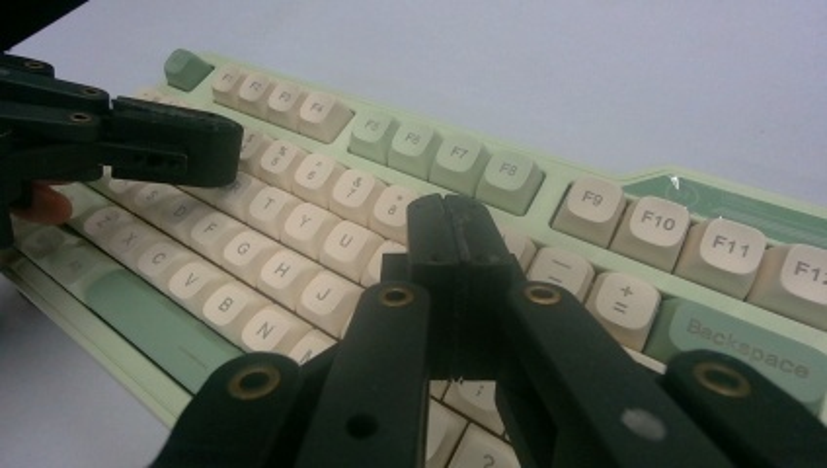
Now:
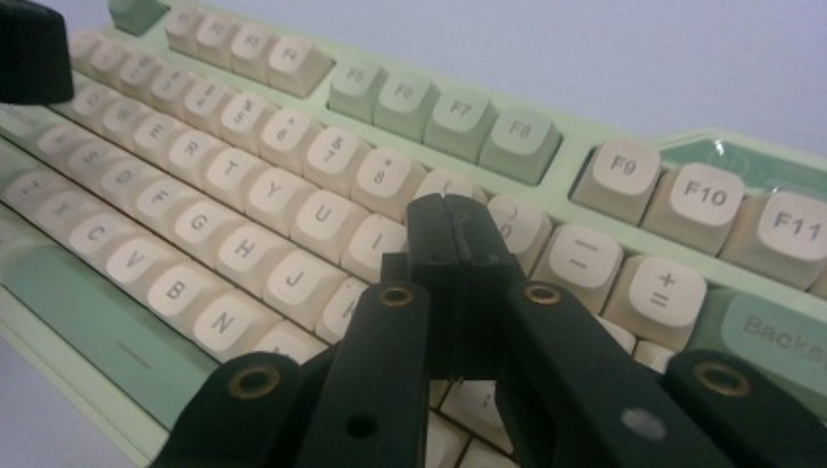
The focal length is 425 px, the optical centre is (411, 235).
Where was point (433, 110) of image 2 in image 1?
[437, 153]
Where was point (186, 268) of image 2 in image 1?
[233, 286]
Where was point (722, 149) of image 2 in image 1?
[678, 183]
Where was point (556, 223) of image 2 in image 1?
[539, 246]
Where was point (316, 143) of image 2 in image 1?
[340, 182]
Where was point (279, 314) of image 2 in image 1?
[310, 324]
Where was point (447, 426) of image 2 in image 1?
[447, 411]
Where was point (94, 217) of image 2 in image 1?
[156, 245]
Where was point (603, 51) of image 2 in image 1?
[588, 96]
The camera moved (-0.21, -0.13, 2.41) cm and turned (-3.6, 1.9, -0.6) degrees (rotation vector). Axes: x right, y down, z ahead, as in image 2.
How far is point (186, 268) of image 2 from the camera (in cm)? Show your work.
Match in image 1: (233, 286)
Lens distortion: small
Without the rotation = (233, 286) rotated by (3.6, -1.9, 0.6) degrees = (217, 258)
Shift in x = 217 - 186 = 31 px
Pixels from centre = 217 - 411 = -194 px
Depth = (focal length * move right - pixels from centre * move ahead) / shift = (425 * (-0.21) - (-194) * 2.41) / 31 = (-89.25 - (-467.54)) / 31 = 378.29 / 31 = 12.2 cm
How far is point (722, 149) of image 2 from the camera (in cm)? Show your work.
Match in image 1: (678, 183)
Lens distortion: small
Without the rotation = (678, 183) rotated by (3.6, -1.9, 0.6) degrees = (662, 160)
Shift in x = 662 - 722 = -60 px
Pixels from centre = 662 - 411 = 251 px
Depth = (focal length * move right - pixels from centre * move ahead) / shift = (425 * (-0.21) - 251 * 2.41) / (-60) = (-89.25 - 604.91) / (-60) = -694.16 / (-60) = 11.6 cm
